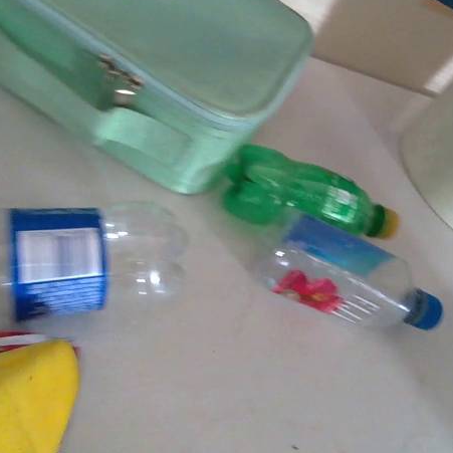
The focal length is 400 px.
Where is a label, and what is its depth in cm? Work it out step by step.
Position in the image: (58, 251)
Opposite edges: (55, 209), (62, 313)
Apparent span = √((62 - 55)² + (313 - 209)²) = 104 px
Physical span ≈ 5.2 cm
Distance = focal length · physical span / apparent span = 400 · 5.2 / 104 = 20.0 cm
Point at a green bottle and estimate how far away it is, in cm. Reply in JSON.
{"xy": [270, 183], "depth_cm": 29.5}
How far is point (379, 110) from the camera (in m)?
0.574
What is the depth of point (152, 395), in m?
0.223
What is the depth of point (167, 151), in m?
0.277
